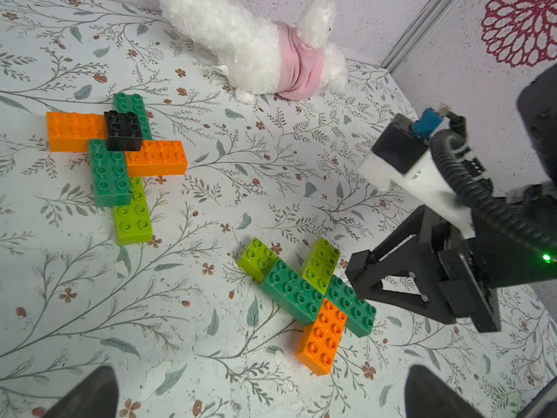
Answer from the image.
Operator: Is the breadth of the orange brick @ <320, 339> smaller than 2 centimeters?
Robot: No
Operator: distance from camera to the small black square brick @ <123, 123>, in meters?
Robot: ~0.31 meters
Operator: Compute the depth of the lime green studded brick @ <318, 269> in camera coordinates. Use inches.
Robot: ~14 inches
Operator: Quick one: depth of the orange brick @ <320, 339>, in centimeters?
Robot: ~30 centimeters
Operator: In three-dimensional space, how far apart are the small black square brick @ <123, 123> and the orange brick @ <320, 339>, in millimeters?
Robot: ~286 millimeters
